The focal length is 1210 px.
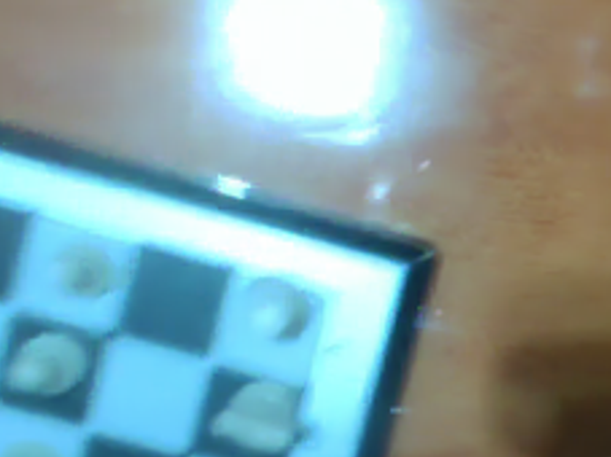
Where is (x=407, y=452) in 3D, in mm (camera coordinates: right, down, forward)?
(24, 54, 290)

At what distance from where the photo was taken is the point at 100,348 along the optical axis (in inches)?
11.03

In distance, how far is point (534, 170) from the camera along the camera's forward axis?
284 millimetres

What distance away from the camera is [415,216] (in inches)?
11.29

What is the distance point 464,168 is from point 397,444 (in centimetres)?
6.8

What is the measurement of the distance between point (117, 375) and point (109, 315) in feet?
0.044

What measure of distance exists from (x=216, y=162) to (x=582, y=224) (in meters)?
0.088

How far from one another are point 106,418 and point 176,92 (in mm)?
76

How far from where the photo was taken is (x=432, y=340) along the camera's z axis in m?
0.288

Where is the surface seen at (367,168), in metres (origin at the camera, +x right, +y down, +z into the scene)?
(0.015, -0.014, 0.287)

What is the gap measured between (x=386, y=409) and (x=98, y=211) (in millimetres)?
79

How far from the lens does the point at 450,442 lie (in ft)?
0.948

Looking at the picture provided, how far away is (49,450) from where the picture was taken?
0.282 m

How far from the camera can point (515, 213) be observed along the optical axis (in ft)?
0.934

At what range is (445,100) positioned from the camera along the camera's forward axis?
11.21 inches

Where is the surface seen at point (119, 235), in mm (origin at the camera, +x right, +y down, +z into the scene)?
(-41, 2, 278)

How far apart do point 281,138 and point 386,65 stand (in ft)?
0.098

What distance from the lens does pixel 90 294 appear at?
0.279m
